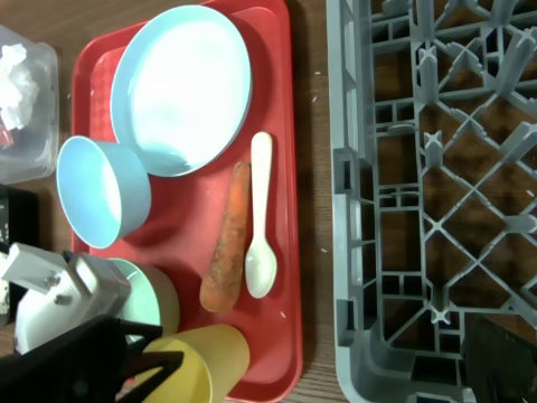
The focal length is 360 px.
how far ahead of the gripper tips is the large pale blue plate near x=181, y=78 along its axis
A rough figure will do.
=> In the pointing direction, the distance still to close between the jaws and the large pale blue plate near x=181, y=78 is 35 centimeters.
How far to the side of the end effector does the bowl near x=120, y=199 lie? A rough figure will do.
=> Relative to the jaws, the side-to-side position of the bowl near x=120, y=199 is 17 centimeters to the left.
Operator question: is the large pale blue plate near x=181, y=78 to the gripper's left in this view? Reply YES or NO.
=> YES
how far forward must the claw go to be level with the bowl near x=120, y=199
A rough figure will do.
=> Only counting the approach direction, the bowl near x=120, y=199 is forward of the fingertip plane by 24 centimeters.
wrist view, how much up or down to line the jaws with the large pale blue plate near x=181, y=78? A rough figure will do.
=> To line the gripper up with the large pale blue plate near x=181, y=78 in its own frame, it must move 3 centimeters up.
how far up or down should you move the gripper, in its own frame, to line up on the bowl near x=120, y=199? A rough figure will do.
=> The up/down move of the end effector in its own frame that lines it up with the bowl near x=120, y=199 is 7 centimeters down.
